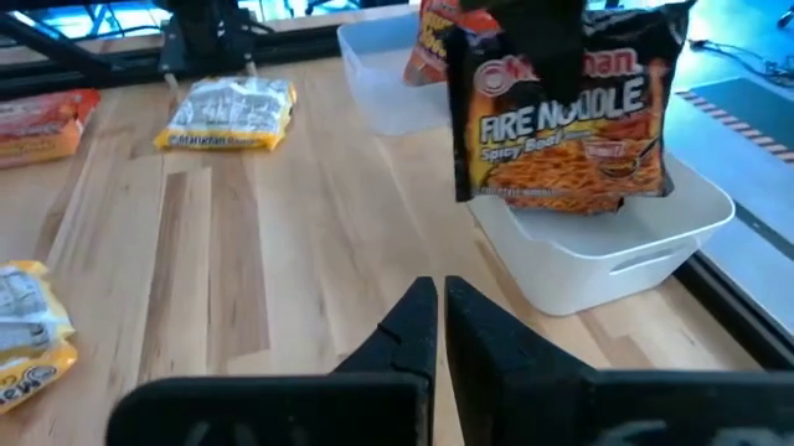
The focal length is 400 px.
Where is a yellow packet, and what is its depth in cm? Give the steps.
Location: (29, 373)
Opposite edges: (23, 358), (42, 388)
Size in the image = √((42 - 23)² + (388 - 358)²) = 36 px
True size ≈ 2.2 cm
Depth = focal length × true size / size in the image = 400 × 2.2 / 36 = 24.4 cm
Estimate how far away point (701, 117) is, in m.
2.044
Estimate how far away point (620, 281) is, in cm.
28.6
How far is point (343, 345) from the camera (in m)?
0.286
